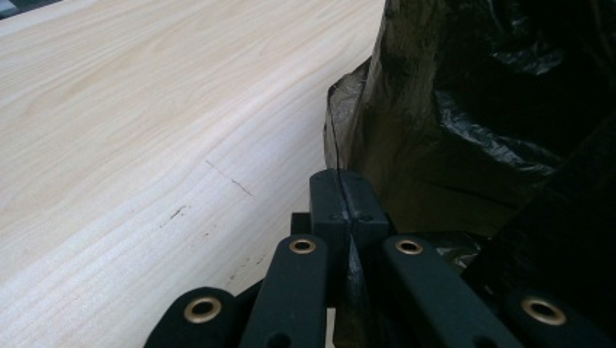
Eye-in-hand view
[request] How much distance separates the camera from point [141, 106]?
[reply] It's 25.8 centimeters away.
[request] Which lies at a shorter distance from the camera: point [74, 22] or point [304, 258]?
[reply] Point [304, 258] is in front.
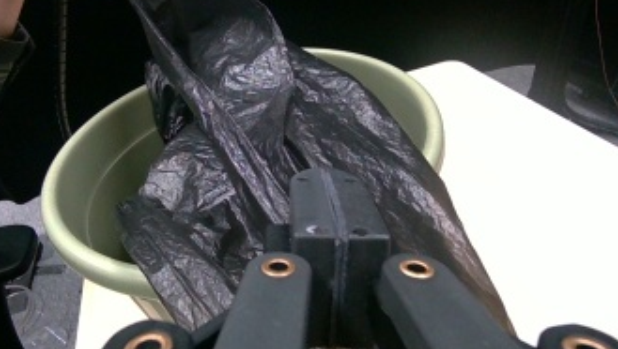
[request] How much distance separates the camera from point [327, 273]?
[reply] It's 7.8 centimeters away.
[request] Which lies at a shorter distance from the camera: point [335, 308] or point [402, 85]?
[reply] Point [335, 308] is in front.
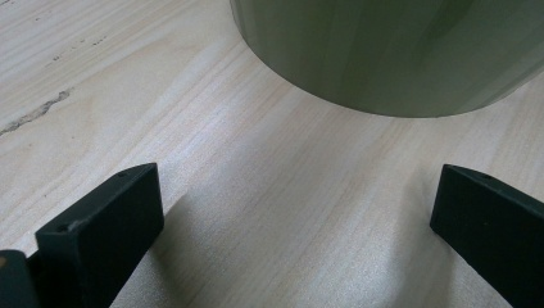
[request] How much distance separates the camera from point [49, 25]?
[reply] It's 14.2 centimeters away.
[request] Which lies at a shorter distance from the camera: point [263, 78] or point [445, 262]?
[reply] Point [445, 262] is in front.
